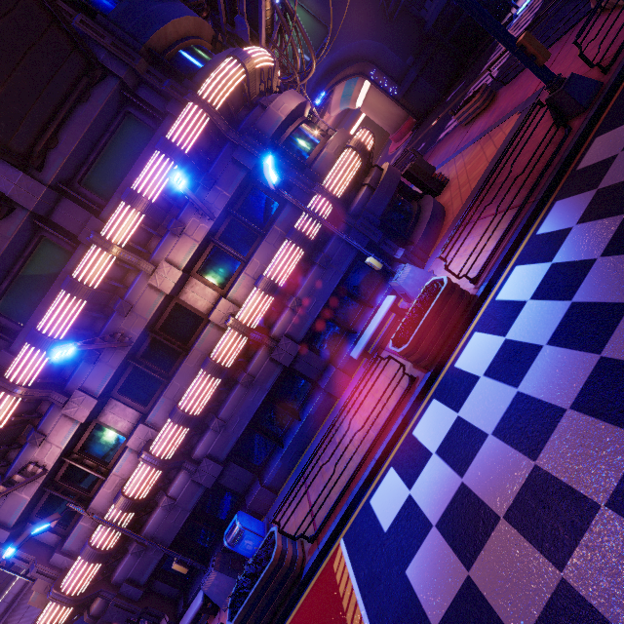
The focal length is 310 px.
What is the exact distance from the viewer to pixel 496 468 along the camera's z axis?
16.2 ft

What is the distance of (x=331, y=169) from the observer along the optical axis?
11070mm

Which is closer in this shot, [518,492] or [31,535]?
[518,492]

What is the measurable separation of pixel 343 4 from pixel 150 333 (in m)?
39.5

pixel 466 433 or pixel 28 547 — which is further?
pixel 28 547

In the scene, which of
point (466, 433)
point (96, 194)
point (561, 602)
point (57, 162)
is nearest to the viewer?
point (561, 602)

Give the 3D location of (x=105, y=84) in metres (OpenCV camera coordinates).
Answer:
(-6.49, -7.16, 9.81)

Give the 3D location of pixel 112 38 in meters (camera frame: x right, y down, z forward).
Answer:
(-6.07, -8.33, 9.50)

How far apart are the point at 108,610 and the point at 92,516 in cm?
400

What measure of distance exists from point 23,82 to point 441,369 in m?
13.1

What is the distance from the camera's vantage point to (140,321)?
1037cm

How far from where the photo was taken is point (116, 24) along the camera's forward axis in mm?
9758

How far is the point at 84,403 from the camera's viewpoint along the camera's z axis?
10.1 meters

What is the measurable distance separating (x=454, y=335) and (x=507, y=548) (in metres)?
4.32

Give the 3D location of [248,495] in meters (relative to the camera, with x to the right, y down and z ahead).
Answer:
(-2.34, 6.75, 11.45)

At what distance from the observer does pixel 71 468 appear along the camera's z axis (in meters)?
11.0

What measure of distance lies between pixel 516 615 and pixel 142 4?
55.6 ft

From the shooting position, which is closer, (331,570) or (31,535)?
(331,570)

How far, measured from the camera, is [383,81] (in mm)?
36719

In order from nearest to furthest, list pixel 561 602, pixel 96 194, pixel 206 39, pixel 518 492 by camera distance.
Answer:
pixel 561 602 → pixel 518 492 → pixel 96 194 → pixel 206 39

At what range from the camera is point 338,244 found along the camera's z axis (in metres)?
11.2

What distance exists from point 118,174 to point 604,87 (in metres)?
14.4

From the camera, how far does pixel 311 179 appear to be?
10.8 metres
